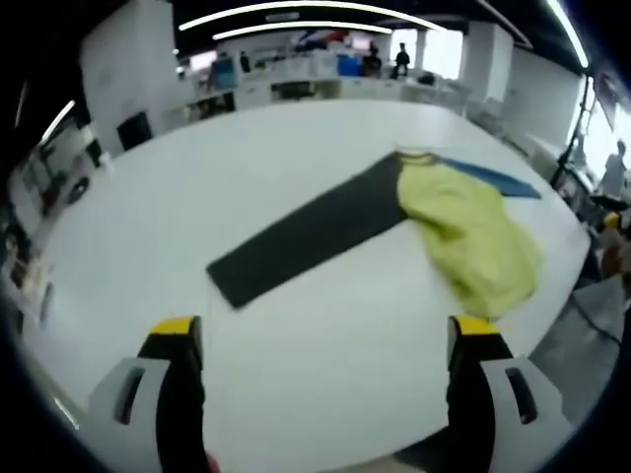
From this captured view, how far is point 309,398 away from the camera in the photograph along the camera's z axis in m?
0.166

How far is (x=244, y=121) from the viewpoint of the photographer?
2.334 feet

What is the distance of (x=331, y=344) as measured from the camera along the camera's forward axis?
0.685 ft

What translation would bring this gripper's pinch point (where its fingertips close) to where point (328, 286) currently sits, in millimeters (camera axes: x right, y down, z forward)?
(9, 19, 135)

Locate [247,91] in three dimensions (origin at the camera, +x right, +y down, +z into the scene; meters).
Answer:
(-0.782, -1.450, 1.718)

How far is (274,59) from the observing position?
14.439ft

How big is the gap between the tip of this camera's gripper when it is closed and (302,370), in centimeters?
11.9

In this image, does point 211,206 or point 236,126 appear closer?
point 211,206

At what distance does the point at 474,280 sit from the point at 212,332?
357 millimetres

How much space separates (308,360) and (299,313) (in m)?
0.058

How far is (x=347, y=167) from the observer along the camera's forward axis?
1.477ft

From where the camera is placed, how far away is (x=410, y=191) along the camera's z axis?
1.222ft

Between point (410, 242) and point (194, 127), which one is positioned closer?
point (410, 242)

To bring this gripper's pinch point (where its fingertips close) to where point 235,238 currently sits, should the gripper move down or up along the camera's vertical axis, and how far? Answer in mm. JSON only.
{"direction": "up", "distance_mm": 38}

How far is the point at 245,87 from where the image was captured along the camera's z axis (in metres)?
1.677

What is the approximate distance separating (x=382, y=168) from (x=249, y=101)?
2044 millimetres

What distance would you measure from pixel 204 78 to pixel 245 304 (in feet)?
8.508

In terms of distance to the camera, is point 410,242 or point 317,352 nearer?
point 317,352

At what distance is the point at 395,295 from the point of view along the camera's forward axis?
0.248m

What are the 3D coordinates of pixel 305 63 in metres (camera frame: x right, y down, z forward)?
(-0.197, -1.803, 1.722)

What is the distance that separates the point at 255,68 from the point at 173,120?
10.855ft

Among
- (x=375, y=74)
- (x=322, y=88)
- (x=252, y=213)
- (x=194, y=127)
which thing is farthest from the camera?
(x=322, y=88)

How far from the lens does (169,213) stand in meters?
0.354

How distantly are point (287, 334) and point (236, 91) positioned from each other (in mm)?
2302

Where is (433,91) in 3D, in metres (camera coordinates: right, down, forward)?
(1.433, -1.825, 2.004)

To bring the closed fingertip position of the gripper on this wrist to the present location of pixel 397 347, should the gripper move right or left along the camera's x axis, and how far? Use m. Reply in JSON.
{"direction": "right", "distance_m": 0.088}

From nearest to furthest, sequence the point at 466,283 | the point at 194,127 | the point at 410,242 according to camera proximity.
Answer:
1. the point at 466,283
2. the point at 410,242
3. the point at 194,127
